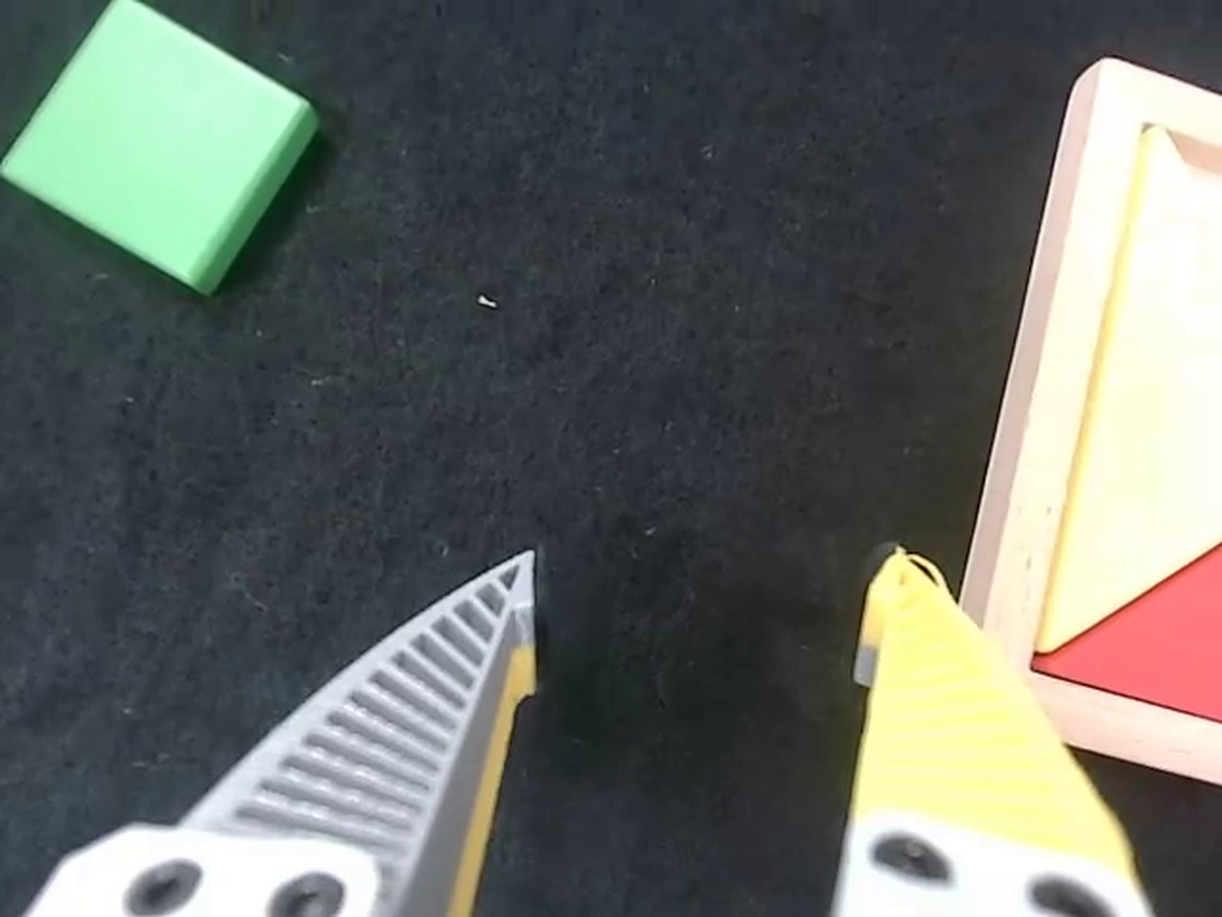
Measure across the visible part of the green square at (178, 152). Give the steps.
True span ≈ 3.8 cm
Opposite edges: (56, 81), (269, 206)
Span in pixels = √((269 − 56)² + (206 − 81)²) = 247 px
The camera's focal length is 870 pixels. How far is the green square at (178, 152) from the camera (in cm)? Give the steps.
Distance = focal length × true span / span in pixels = 870 × 3.8 / 247 = 13.4 cm
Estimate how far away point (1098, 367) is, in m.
0.154
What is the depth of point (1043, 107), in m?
0.164
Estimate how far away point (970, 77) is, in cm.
16.4
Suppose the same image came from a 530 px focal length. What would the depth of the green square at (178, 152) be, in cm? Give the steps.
Distance = focal length × true span / span in pixels = 530 × 3.8 / 247 = 8.2 cm
